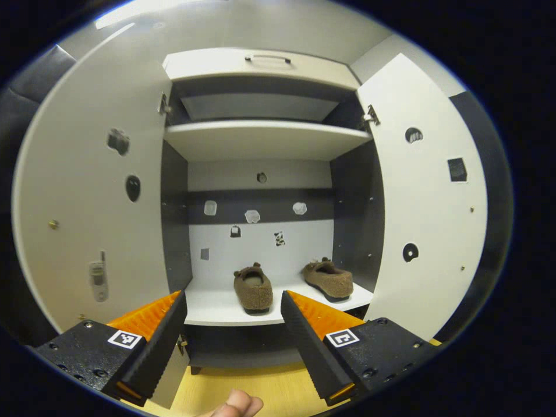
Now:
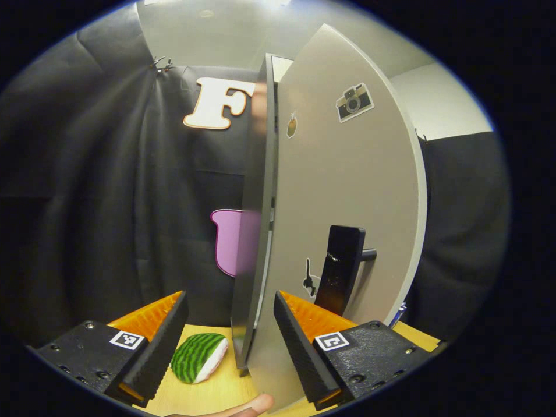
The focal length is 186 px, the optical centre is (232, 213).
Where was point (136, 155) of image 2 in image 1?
hidden
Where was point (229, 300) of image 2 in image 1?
hidden
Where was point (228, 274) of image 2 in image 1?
hidden
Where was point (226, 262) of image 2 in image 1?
hidden
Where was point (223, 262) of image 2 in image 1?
hidden
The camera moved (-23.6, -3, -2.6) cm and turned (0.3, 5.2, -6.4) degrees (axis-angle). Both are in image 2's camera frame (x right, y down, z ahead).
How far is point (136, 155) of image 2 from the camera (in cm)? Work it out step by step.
Match in image 1: hidden, so can't triangulate
Estimated depth: about 55.3 cm
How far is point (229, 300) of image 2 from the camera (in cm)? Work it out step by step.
Match in image 1: hidden, so can't triangulate
Estimated depth: about 68.9 cm
